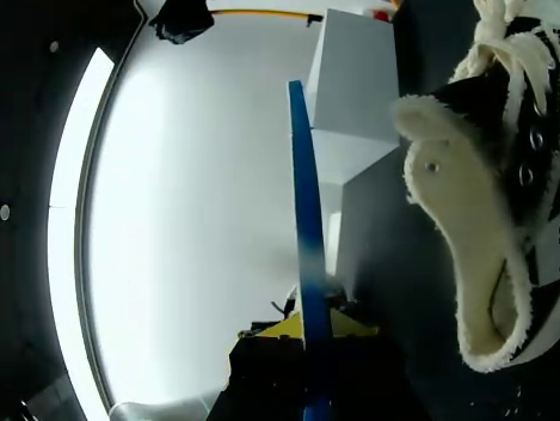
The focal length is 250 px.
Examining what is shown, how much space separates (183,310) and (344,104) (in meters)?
1.517

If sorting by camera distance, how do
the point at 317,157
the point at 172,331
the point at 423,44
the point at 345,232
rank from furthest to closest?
1. the point at 172,331
2. the point at 345,232
3. the point at 317,157
4. the point at 423,44

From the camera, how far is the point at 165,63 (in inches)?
63.56

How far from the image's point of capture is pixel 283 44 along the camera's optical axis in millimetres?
1584

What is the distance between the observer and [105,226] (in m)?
1.500

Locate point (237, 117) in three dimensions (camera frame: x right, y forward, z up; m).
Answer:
(-0.290, 1.541, 0.592)

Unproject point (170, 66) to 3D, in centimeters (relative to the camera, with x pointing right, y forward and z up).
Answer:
(-89.8, 160.9, 110.8)

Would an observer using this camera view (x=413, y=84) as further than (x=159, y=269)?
No

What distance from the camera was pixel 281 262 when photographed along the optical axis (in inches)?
58.17

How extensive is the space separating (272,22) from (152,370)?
2.760m

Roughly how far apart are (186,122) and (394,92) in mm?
1490

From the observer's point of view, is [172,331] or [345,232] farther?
[172,331]

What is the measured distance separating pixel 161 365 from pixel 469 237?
1935 mm

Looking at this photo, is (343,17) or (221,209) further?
(221,209)

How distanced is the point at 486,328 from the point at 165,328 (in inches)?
68.68

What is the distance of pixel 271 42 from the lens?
5.214 ft

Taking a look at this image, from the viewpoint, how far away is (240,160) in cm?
151.6

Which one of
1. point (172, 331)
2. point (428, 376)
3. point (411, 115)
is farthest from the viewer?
point (172, 331)

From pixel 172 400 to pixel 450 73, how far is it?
2.215 meters

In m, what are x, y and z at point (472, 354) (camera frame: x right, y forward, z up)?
(0.117, 0.104, -0.091)

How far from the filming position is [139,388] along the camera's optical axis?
55.05 inches

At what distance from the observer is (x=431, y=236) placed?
24.9cm

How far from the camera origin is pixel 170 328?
4.684 ft
